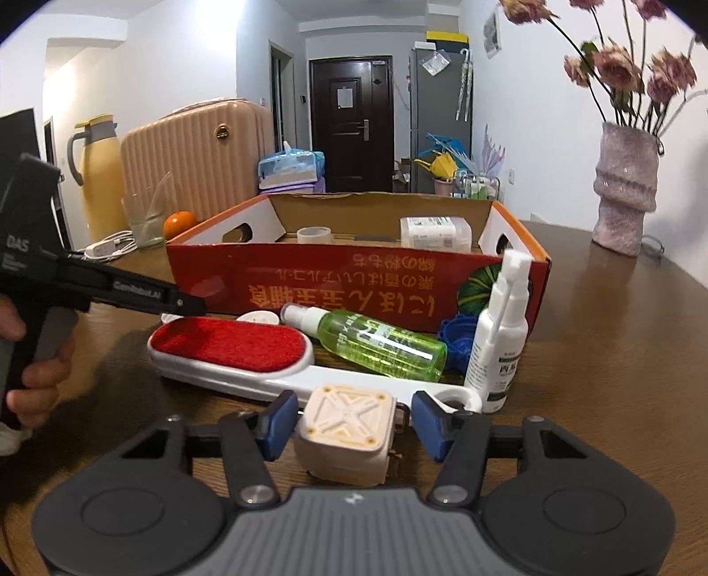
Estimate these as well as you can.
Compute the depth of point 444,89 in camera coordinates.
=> 2309 mm
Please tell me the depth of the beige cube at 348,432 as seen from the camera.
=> 139 mm
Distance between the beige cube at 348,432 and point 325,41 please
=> 5068 mm
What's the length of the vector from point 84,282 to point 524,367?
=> 292 mm
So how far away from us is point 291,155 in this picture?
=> 502 mm
